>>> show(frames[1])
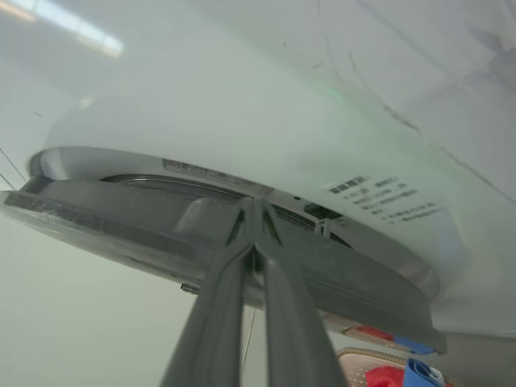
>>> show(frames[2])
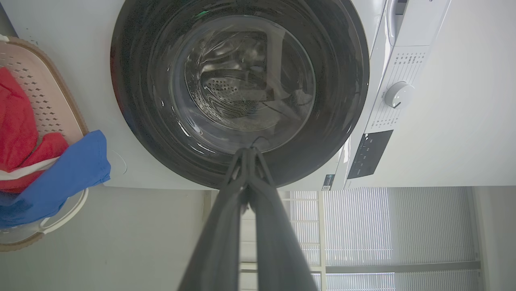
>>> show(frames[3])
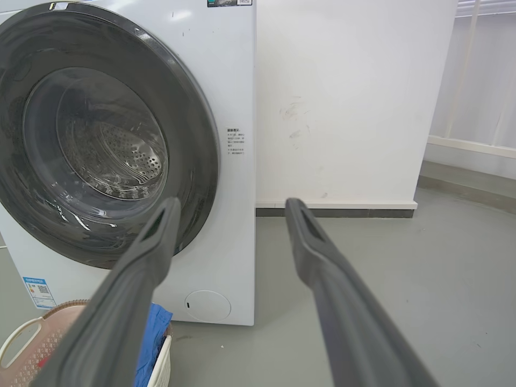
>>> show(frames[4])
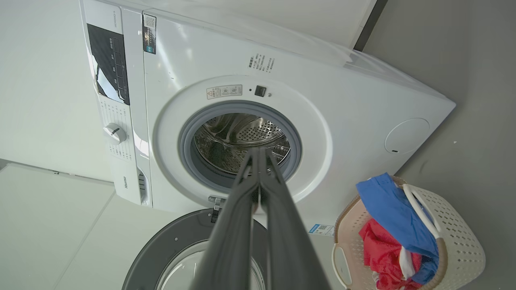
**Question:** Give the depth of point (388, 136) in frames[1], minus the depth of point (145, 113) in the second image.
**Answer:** -12.2 inches.

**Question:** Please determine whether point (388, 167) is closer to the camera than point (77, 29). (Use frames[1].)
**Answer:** No.

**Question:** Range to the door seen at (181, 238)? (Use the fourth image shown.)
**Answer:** 22.9 inches.

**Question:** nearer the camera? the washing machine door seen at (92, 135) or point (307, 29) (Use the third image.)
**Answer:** The washing machine door seen at (92, 135).

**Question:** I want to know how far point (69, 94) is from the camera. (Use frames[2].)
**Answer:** 14.7 inches.

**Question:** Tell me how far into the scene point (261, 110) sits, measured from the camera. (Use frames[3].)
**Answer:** 40.9 inches.

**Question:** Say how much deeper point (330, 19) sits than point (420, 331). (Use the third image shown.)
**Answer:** 7.9 inches.

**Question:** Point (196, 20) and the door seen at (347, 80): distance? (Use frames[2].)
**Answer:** 11.7 inches.

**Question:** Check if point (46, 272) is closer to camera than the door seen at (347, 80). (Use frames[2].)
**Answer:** No.

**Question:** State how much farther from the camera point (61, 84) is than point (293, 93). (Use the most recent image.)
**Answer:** 23.9 inches.

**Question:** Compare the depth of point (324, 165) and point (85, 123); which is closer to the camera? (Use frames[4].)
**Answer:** Point (324, 165).

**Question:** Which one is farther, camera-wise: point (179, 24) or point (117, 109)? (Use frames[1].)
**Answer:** Point (117, 109).

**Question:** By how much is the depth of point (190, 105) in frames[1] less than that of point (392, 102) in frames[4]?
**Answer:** 13.3 inches.

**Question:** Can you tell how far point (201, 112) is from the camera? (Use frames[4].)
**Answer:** 18.8 inches.

